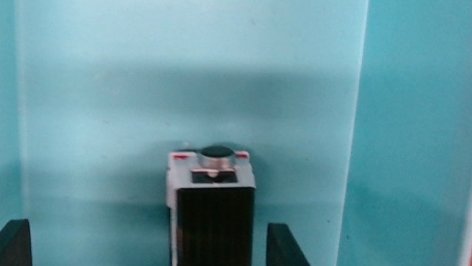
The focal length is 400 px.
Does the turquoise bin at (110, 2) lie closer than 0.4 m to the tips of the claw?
yes
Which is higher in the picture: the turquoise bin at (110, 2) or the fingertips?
the turquoise bin at (110, 2)
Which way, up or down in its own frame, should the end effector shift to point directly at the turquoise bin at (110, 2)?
up
